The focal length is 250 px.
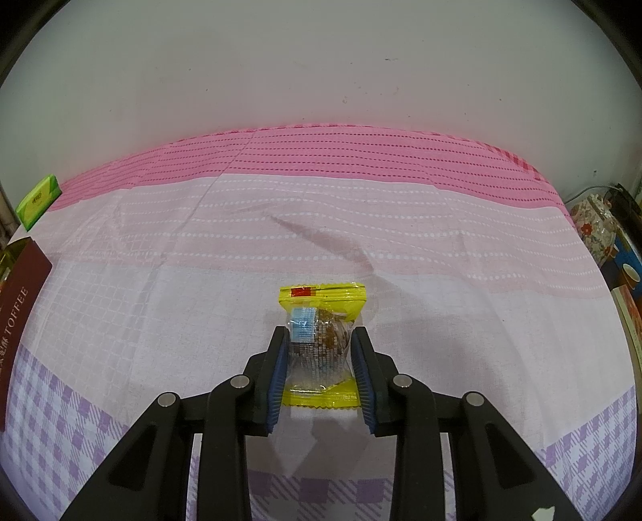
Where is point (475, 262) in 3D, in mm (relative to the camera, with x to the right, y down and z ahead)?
(117, -7, 158)

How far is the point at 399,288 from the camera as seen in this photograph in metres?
0.14

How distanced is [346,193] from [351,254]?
75 mm

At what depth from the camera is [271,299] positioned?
0.468 ft

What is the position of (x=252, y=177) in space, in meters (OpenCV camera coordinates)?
(-0.068, -0.097, 0.234)

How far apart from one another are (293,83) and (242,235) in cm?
26.2

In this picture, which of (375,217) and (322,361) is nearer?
(322,361)

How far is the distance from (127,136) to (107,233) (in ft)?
0.94

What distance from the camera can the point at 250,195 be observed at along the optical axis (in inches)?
8.34

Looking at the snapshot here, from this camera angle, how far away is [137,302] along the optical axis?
0.14m

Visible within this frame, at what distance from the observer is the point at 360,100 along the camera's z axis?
0.29m

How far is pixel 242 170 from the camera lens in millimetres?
246

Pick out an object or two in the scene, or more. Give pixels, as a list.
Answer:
- dark red toffee lid (20,317)

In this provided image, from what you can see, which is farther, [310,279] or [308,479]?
[310,279]

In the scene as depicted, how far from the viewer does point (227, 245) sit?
0.17 m

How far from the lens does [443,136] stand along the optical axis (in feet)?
0.96

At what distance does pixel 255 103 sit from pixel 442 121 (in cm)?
28.6

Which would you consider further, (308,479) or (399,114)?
(399,114)
